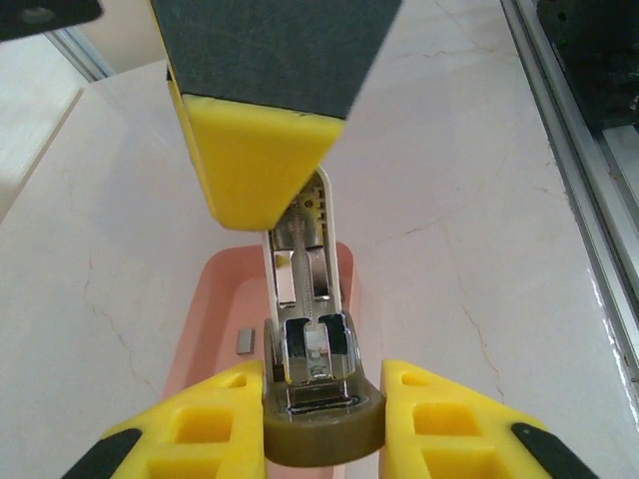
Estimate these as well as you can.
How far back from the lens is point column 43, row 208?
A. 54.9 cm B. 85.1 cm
A. 54.9 cm
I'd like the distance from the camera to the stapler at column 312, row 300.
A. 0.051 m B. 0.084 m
B. 0.084 m
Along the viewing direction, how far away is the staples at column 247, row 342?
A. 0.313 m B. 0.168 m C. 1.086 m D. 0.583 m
A. 0.313 m
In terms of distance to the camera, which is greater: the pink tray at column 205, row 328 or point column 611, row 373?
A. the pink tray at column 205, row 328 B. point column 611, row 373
A. the pink tray at column 205, row 328
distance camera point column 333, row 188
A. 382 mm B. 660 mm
A. 382 mm
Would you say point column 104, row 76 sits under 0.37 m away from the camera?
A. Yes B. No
B. No
